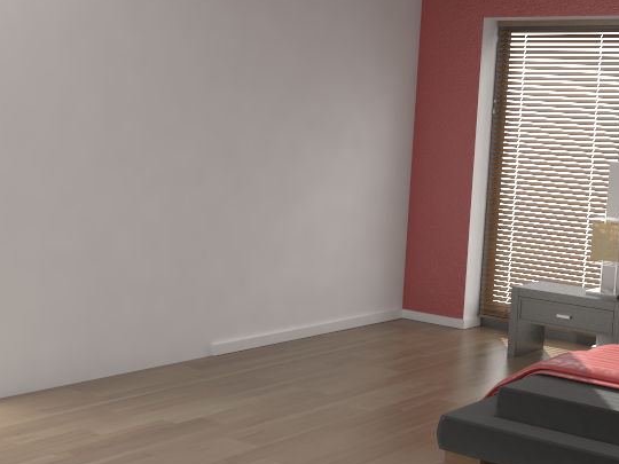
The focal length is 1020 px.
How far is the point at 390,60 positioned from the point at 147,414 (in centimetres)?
320

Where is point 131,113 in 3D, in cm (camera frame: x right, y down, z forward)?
(-88, -58, 507)

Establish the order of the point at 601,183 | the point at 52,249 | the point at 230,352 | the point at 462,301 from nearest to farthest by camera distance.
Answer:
the point at 52,249 < the point at 230,352 < the point at 601,183 < the point at 462,301

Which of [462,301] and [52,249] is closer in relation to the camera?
[52,249]

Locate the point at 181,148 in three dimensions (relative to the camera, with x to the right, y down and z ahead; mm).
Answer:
(-664, -439, 5359)

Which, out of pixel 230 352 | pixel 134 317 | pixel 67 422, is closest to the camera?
pixel 67 422

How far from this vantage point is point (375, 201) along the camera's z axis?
678 centimetres

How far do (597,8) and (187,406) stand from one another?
3520mm

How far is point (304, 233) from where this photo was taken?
6.23 metres

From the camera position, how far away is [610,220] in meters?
6.07

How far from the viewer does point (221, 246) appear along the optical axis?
568 centimetres

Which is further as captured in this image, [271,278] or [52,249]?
[271,278]

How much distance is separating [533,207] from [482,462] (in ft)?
10.1

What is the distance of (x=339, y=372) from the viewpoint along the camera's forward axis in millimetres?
5446

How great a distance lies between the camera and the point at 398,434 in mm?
4375

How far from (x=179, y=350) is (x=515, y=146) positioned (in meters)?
2.71

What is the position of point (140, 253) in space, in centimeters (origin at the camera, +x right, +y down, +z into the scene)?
(-85, 11, 522)

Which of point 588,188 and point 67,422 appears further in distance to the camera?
point 588,188

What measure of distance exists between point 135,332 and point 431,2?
3175 millimetres

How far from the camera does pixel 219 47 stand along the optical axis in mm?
5492

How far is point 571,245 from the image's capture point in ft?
21.5

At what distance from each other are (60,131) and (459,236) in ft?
10.0

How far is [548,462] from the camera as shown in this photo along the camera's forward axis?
12.2ft
